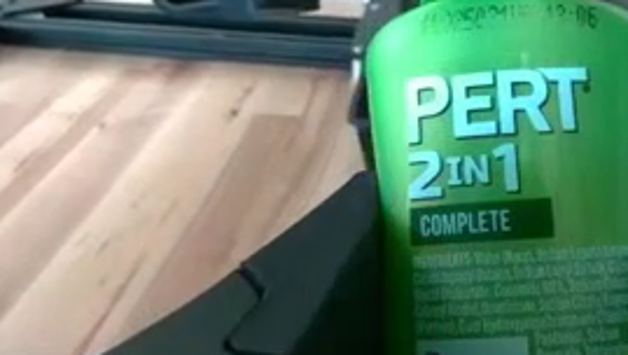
the green plastic PERT bottle @ (x=517, y=227) distance from viewpoint (mm): 85
viewer distance to the point at (x=540, y=225) (mm): 84
line length the green plastic PERT bottle @ (x=517, y=227) to the point at (x=442, y=176) (mm): 11
